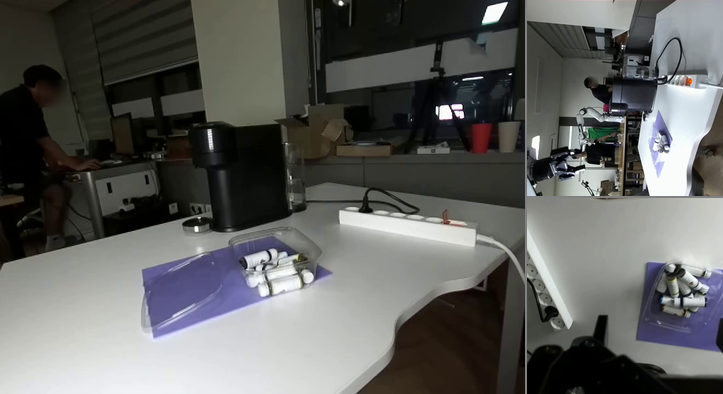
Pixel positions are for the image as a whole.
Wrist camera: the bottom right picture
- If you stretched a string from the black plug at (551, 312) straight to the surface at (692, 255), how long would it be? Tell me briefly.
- About 39.9 cm apart.
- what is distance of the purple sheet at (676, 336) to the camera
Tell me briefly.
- Somewhere near 67.8 cm.
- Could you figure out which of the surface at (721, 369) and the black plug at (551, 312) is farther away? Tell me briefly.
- The surface at (721, 369).
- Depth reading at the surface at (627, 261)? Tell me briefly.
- I'd estimate 57.5 cm.
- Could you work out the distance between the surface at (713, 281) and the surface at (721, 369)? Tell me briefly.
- It comes to 33.3 cm.
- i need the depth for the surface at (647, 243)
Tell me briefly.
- I'd estimate 54.6 cm.
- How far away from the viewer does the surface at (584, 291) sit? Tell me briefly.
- Depth: 63.1 cm.
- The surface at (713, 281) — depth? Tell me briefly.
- Roughly 57.6 cm from the viewpoint.
